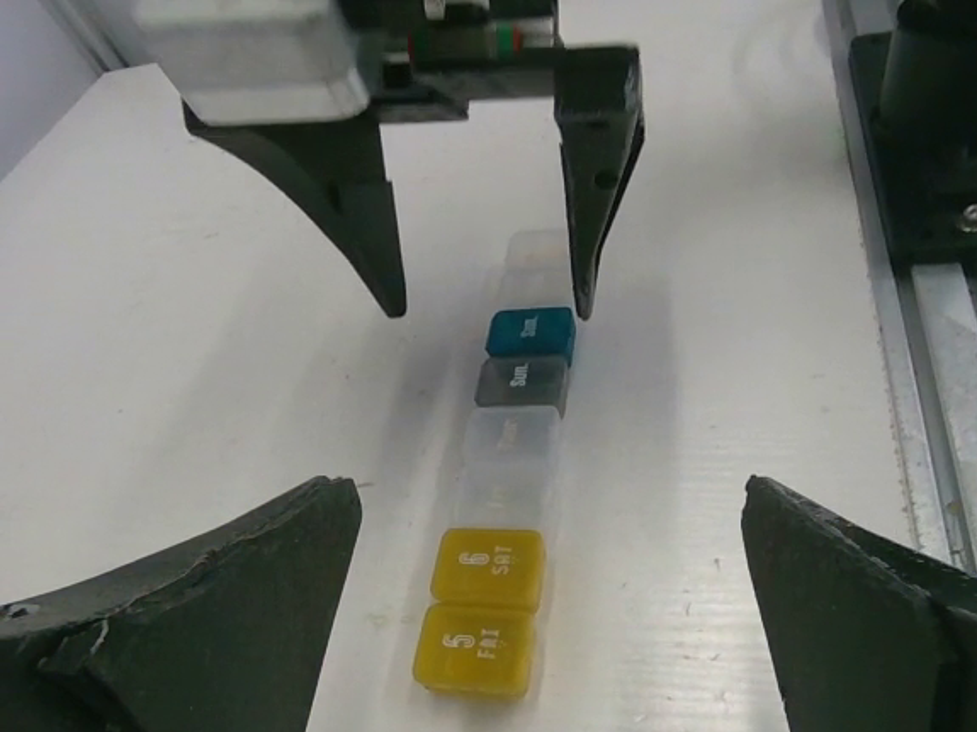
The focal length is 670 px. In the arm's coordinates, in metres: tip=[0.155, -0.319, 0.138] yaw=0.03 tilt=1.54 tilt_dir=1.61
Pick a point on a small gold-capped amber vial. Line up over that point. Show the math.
Small gold-capped amber vial: pixel (473, 653)
Spot straight below the gripper: (620, 660)
Offset right in the picture ≈ -0.048 m
Offset up in the picture ≈ -0.002 m
Picture right, in the arm's axes = (cos(yaw), sin(yaw)) = (cos(0.03), sin(0.03)) = (1.000, 0.030)
Picture up, in the arm's axes = (-sin(yaw), cos(yaw)) = (-0.030, 1.000)
Move = offset right · picture right + offset up · picture up = -0.048 · (1.000, 0.030) + (-0.002) · (-0.030, 1.000) = (-0.048, -0.003) m
New position = tip + move = (0.155, -0.319) + (-0.048, -0.003) = (0.107, -0.322) m
Distance to move = √((-0.048)² + (-0.003)²) = 0.048 m
Lined up before the move (within 0.02 m)? 0.048 ≥ 0.02, so no
